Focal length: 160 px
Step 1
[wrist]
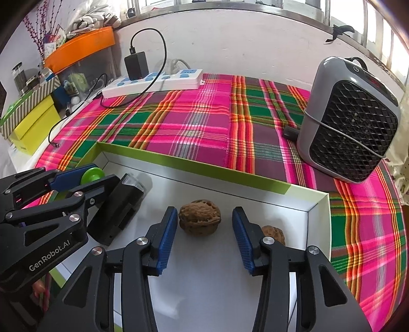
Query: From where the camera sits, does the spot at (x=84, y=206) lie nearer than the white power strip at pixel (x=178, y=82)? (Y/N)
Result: Y
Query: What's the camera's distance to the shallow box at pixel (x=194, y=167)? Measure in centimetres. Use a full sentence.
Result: In camera coordinates, the shallow box at pixel (x=194, y=167) has a depth of 12.9 centimeters.
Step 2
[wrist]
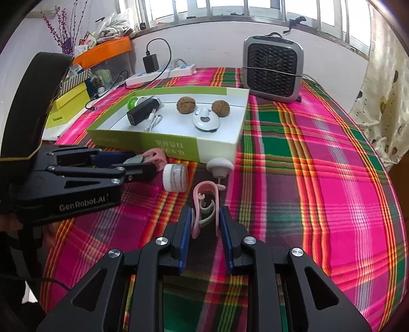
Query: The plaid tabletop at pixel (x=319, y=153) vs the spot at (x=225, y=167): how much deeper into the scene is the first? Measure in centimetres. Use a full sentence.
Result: With the spot at (x=225, y=167) set to zero depth, the plaid tabletop at pixel (x=319, y=153) sits at 2.5 centimeters.
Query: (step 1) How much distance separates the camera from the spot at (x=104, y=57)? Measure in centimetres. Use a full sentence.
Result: Looking through the camera, the spot at (x=104, y=57) is about 33.8 centimeters away.
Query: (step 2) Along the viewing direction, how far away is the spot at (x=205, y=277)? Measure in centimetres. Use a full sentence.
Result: The photo places the spot at (x=205, y=277) at a depth of 10.0 centimeters.
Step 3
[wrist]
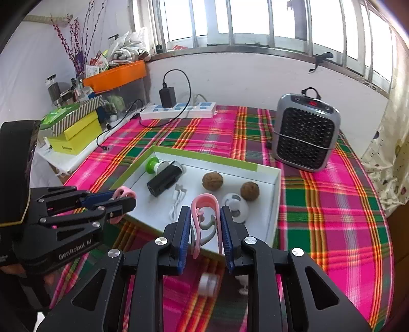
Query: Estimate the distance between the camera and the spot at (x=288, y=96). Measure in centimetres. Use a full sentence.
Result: The estimated depth of the spot at (x=288, y=96) from the camera is 20.5 centimeters.
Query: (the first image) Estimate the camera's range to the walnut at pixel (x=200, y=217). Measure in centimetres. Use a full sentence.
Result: The z-distance from the camera to the walnut at pixel (x=200, y=217) is 10.5 centimeters.
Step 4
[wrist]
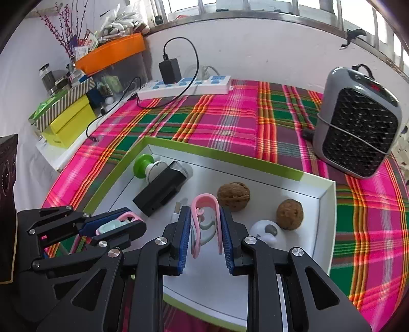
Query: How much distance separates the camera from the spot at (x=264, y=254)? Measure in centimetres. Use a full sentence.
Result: From where the picture was taken, the spot at (x=264, y=254) is about 6.6 centimeters away.
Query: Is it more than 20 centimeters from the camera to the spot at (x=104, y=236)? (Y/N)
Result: N
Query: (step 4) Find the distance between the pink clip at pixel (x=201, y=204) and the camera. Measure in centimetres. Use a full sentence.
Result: The distance between the lens and the pink clip at pixel (x=201, y=204) is 12.4 centimeters.
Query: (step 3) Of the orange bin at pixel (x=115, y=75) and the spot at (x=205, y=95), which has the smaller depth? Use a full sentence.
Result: Weighing the orange bin at pixel (x=115, y=75) against the spot at (x=205, y=95) for camera distance, the nearer is the orange bin at pixel (x=115, y=75).
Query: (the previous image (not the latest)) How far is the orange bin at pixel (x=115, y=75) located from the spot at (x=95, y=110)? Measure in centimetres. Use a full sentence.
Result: As the crow flies, the orange bin at pixel (x=115, y=75) to the spot at (x=95, y=110) is 14.5 centimeters.
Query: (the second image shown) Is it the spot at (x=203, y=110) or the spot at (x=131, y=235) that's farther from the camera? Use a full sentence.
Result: When the spot at (x=203, y=110) and the spot at (x=131, y=235) are compared by camera distance, the farther is the spot at (x=203, y=110).
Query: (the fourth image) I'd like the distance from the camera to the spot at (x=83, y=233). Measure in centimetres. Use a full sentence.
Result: The estimated depth of the spot at (x=83, y=233) from the camera is 10.1 centimeters.
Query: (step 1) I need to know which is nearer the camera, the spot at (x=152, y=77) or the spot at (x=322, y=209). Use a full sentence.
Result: Depth-wise, of the spot at (x=152, y=77) and the spot at (x=322, y=209), the nearer is the spot at (x=322, y=209).
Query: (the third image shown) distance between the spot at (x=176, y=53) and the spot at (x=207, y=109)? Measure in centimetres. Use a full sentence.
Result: Measured in 3D, the distance from the spot at (x=176, y=53) to the spot at (x=207, y=109) is 30.9 centimeters.
